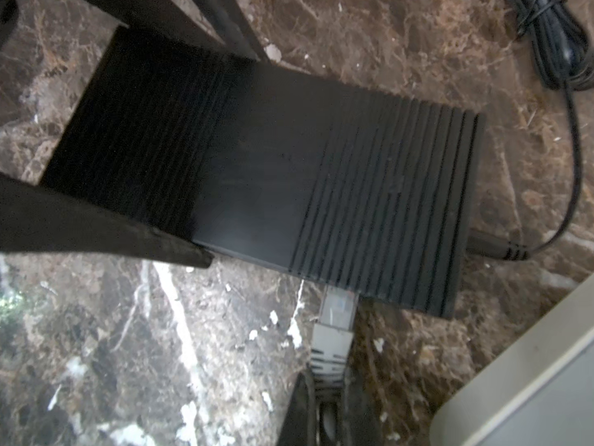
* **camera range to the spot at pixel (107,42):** 14.9 cm
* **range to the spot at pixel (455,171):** 8.1 cm
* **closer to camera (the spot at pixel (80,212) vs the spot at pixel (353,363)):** The spot at pixel (80,212)
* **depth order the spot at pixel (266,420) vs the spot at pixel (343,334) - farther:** The spot at pixel (266,420)
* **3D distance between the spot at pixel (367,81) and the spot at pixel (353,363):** 11.4 cm
